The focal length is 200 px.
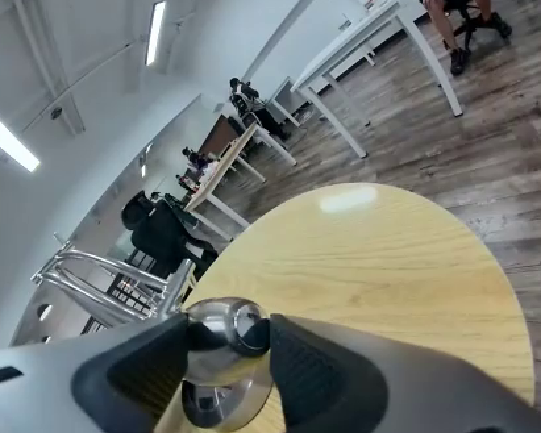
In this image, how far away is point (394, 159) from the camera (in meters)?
1.294

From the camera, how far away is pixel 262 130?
2.360 meters

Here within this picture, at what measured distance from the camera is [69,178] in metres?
2.652

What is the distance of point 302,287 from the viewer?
25.1 centimetres

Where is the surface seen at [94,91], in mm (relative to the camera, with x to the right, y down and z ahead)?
(-3213, -2479, 2449)

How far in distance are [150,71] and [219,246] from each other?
4.729m

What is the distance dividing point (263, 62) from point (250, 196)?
3.016 metres

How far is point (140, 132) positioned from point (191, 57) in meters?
2.329

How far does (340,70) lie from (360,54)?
0.486 m

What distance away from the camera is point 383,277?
180mm

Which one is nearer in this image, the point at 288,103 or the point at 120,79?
the point at 120,79

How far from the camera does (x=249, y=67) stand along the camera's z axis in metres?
3.822

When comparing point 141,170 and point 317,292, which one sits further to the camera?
point 141,170

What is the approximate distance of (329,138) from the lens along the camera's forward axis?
2.295 metres

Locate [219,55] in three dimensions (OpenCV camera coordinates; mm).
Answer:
(-989, -3699, 3712)

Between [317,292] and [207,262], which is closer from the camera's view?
[317,292]

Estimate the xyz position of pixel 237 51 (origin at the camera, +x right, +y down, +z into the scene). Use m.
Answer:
(-0.535, -3.576, 3.556)

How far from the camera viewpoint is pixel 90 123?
9.574 ft

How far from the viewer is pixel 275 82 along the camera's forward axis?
4.019 meters

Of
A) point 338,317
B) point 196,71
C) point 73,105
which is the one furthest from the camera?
point 196,71

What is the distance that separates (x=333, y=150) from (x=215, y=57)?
12.796 ft

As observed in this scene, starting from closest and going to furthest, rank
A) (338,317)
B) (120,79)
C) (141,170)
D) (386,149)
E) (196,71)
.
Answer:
(338,317) → (386,149) → (120,79) → (196,71) → (141,170)

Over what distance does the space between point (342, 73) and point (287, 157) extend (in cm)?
238.7
